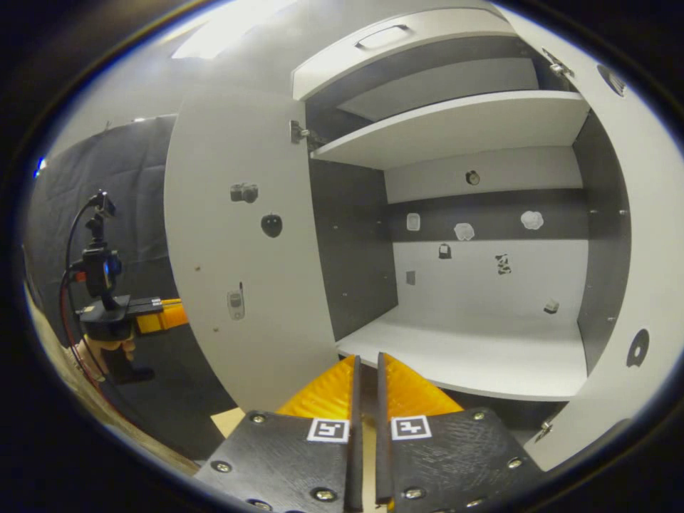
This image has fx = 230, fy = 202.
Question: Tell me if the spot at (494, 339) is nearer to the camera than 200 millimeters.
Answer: nope

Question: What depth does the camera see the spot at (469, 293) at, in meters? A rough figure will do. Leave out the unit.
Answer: 0.49

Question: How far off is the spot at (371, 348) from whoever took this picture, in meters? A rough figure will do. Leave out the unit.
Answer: 0.43

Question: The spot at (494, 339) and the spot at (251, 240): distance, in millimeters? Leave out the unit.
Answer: 501

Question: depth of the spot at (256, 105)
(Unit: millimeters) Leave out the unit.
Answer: 324

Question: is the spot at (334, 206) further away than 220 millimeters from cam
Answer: yep

